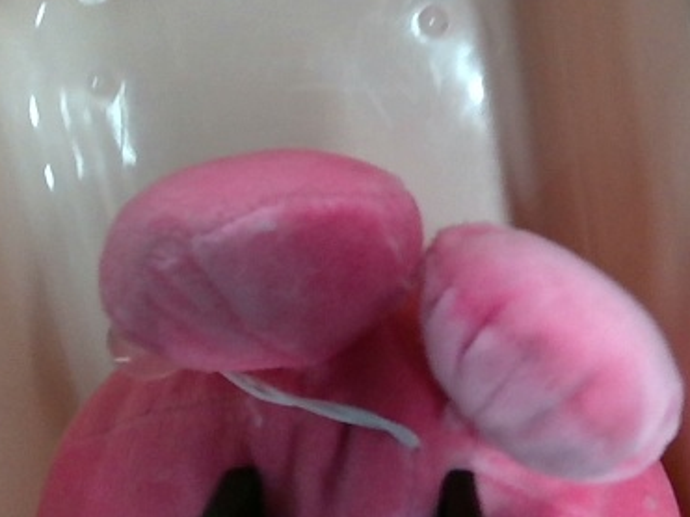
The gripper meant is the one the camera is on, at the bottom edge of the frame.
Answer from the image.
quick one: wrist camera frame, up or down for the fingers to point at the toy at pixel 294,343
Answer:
up
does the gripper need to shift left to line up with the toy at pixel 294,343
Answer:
yep
